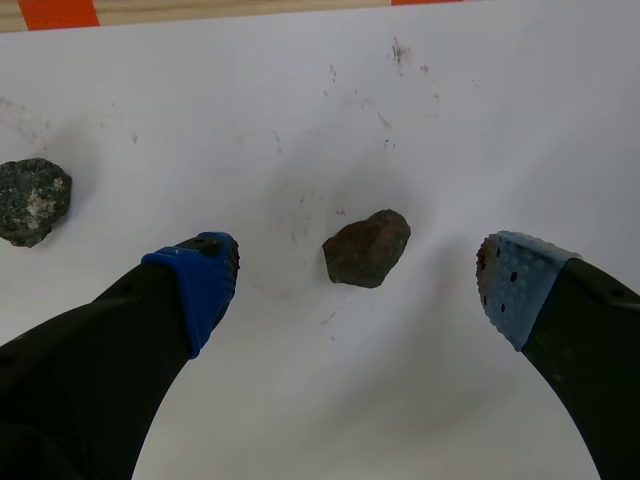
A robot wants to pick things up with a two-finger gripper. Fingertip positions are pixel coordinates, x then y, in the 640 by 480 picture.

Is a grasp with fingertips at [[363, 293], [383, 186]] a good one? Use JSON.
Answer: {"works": true}

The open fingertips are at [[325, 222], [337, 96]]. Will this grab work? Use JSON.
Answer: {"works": false, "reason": "misses"}

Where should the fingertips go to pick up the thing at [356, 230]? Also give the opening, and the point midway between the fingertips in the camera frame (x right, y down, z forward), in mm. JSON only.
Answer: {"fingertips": [[325, 201], [402, 287]], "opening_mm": 41, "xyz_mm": [14, 0, 130]}

